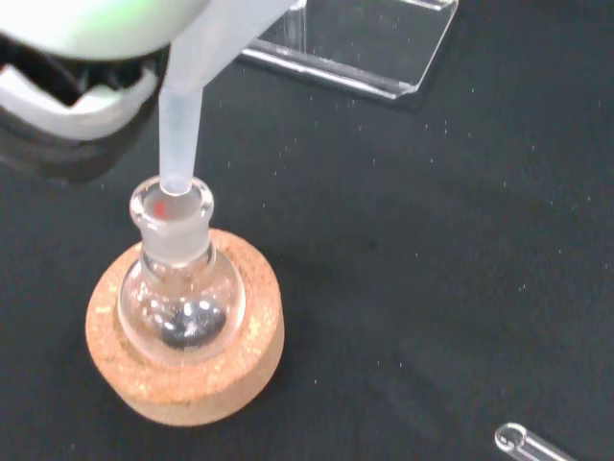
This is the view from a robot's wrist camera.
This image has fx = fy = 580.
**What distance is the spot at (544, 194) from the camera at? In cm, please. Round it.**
approx. 31 centimetres

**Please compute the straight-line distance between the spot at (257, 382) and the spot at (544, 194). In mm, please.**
approx. 181 millimetres

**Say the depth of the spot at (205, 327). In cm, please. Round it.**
approx. 23 centimetres

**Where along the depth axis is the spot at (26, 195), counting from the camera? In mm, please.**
approx. 310 millimetres

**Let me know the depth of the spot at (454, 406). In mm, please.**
approx. 249 millimetres

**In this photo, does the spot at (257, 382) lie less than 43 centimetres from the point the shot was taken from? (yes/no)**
yes

